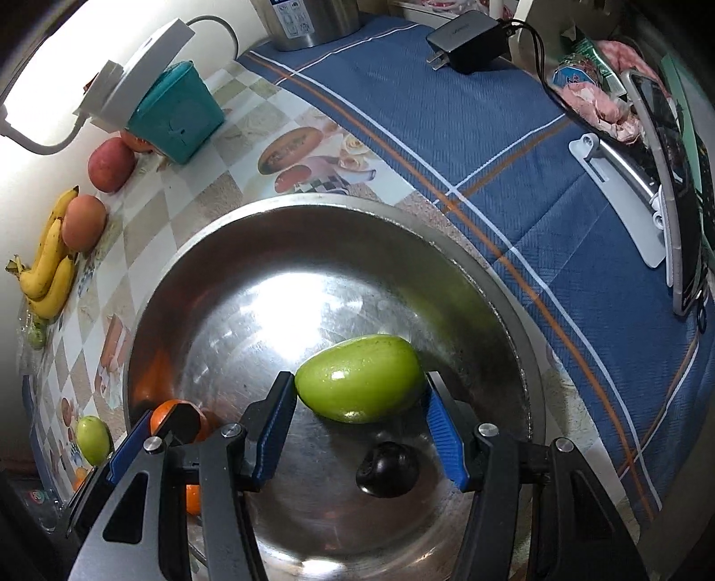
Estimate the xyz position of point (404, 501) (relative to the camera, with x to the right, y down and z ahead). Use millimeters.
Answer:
(25, 102, 117)

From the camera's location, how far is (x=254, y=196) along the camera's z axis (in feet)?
0.56

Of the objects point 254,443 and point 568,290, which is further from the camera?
point 568,290

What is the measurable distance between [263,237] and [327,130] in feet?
0.34

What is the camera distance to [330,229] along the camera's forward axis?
0.13 metres

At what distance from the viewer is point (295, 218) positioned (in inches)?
5.10

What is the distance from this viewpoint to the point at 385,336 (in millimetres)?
111

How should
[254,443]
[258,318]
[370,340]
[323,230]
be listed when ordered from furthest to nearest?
[258,318] → [323,230] → [370,340] → [254,443]

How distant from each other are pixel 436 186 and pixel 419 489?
0.559 feet

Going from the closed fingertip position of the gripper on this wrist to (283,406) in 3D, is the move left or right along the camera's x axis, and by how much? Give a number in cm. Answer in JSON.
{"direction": "left", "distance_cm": 2.9}

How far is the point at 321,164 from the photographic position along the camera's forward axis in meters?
0.17

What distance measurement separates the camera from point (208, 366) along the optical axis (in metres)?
0.15

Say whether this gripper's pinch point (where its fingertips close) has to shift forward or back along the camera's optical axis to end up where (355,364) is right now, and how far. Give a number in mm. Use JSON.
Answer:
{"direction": "back", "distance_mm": 28}

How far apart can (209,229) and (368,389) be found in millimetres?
120

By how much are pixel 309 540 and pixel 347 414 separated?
0.340 feet

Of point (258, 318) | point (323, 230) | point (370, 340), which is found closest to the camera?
point (370, 340)

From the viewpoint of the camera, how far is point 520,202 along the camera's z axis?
136 mm

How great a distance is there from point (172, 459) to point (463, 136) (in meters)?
0.23

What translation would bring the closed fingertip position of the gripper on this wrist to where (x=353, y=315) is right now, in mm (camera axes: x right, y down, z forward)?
(-3, -32, 13)

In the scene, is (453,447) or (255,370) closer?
(453,447)

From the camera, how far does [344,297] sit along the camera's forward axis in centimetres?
14.4

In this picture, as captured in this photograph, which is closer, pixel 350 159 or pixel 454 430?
pixel 454 430

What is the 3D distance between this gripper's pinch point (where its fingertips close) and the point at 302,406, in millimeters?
36

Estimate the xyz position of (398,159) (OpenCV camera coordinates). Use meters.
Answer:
(0.027, -0.095, 0.156)

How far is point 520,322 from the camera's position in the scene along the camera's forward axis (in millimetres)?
94

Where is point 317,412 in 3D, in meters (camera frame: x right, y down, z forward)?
(-0.016, 0.045, 0.110)

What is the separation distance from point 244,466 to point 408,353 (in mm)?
71
